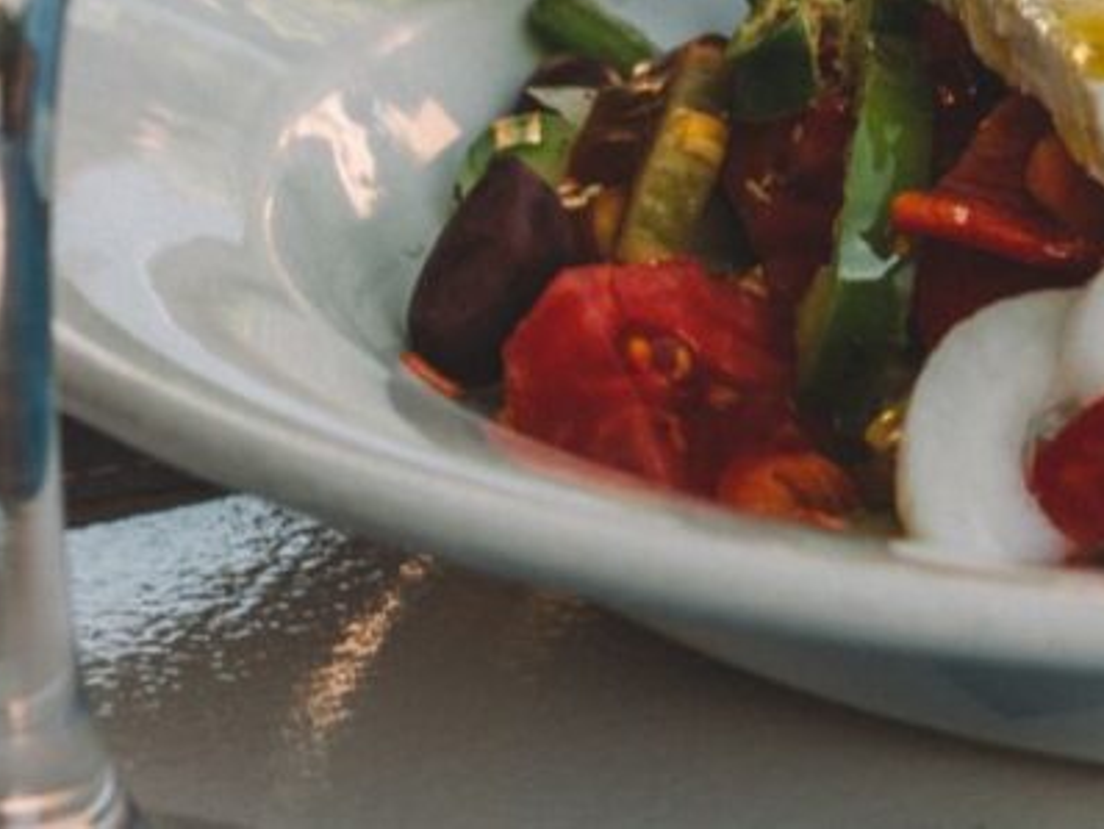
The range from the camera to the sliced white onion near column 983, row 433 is 48.4 cm.
